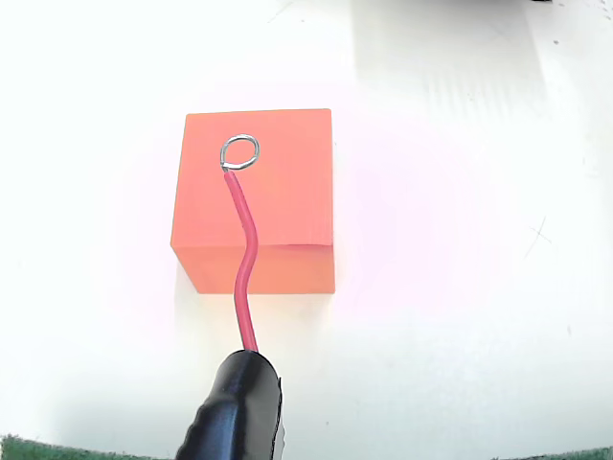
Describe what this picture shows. A black tool holding a red rod with a wire loop at its end reaches over an orange cube on a white surface.
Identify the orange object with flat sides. It is a cube-shaped block.
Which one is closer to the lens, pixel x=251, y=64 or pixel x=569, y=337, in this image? Pixel x=569, y=337.
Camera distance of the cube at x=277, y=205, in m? 0.213 metres.
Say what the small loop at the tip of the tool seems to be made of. It seems to be made of metal wire.
